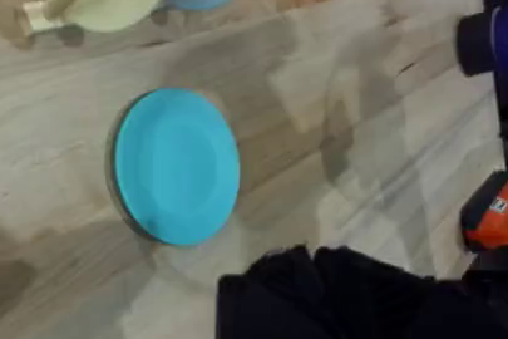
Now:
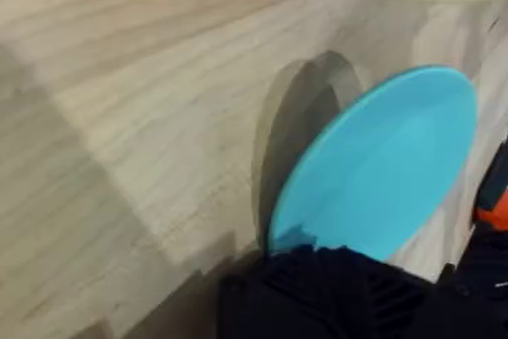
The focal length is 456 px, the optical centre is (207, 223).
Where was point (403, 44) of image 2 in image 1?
[255, 78]
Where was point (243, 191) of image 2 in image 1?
[98, 152]
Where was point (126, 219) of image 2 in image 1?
[7, 149]
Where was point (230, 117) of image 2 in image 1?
[77, 109]
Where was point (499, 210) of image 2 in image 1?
[483, 227]
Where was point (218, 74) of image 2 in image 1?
[64, 87]
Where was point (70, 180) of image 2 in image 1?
out of view
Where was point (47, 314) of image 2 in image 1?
out of view
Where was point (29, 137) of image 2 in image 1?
out of view
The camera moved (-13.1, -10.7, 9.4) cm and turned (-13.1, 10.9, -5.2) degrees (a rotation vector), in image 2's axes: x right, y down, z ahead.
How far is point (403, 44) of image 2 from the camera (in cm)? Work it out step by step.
Match in image 1: (255, 78)
Lens distortion: small
Corrected for the turn = (255, 78) rotated by (13.1, -10.9, 5.2) degrees = (188, -46)
Parallax in x = 188 − 403 = -215 px
Pixels from centre = 188 − 207 = -19 px
Depth = (focal length × move right − pixels from centre × move ahead) ÷ parallax = (456 × (-13.1) − (-19) × 9.4) ÷ (-215) = (-5973.6 − (-178.6)) ÷ (-215) = -5795 ÷ (-215) = 27.0 cm
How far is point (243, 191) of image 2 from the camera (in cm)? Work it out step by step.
Match in image 1: (98, 152)
Lens distortion: small
Corrected for the turn = (98, 152) rotated by (13.1, -10.9, 5.2) degrees = (2, 14)
Parallax in x = 2 − 243 = -241 px
Pixels from centre = 2 − 207 = -205 px
Depth = (focal length × move right − pixels from centre × move ahead) ÷ parallax = (456 × (-13.1) − (-205) × 9.4) ÷ (-241) = (-5973.6 − (-1927)) ÷ (-241) = -4046.6 ÷ (-241) = 16.8 cm
